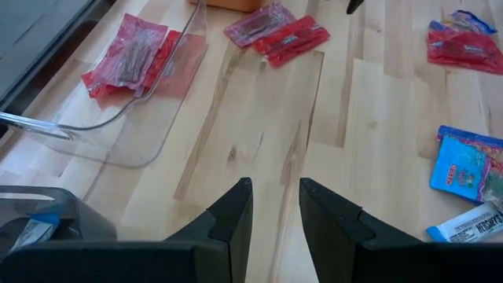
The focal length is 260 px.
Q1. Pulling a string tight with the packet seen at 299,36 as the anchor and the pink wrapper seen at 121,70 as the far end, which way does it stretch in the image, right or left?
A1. left

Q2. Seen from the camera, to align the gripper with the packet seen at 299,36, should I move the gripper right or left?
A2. right

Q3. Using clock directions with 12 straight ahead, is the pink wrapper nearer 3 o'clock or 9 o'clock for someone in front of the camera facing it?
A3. 3 o'clock

